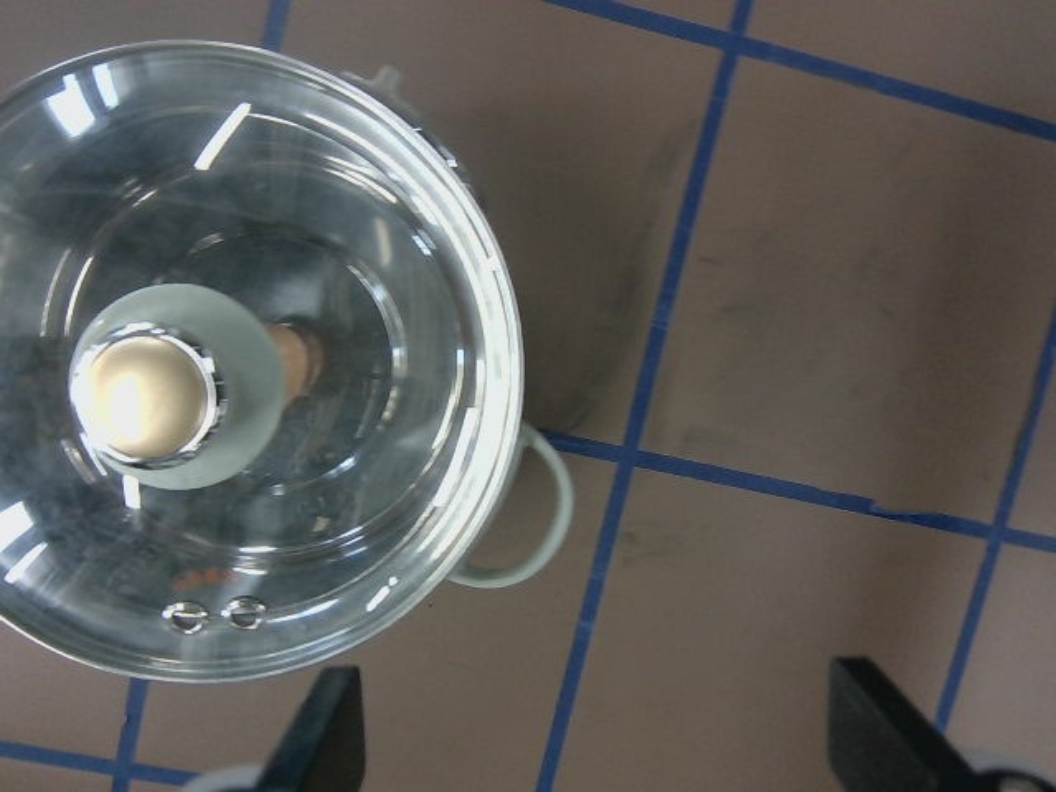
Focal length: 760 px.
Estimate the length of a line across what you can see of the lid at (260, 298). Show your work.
Real size ≈ 22.6 cm
Edges: (260, 51), (260, 674)
Apparent size = 674 − 51 = 623 px
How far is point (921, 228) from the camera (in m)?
0.42
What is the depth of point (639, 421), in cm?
42.3
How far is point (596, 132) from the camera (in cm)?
40.3
